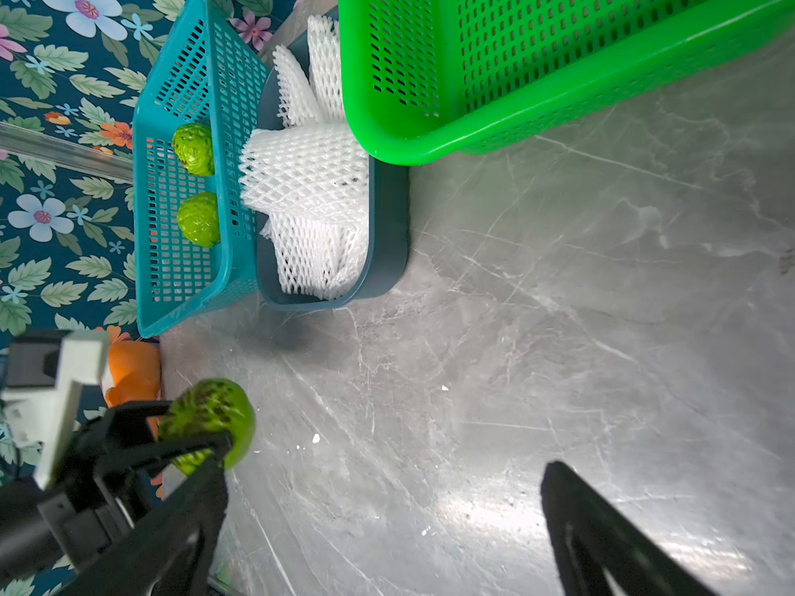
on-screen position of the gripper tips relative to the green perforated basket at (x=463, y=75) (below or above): Below
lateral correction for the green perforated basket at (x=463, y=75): Right
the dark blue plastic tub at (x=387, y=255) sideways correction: Right: 8 millimeters
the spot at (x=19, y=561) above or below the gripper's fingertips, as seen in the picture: Below
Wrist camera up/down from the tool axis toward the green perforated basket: Up
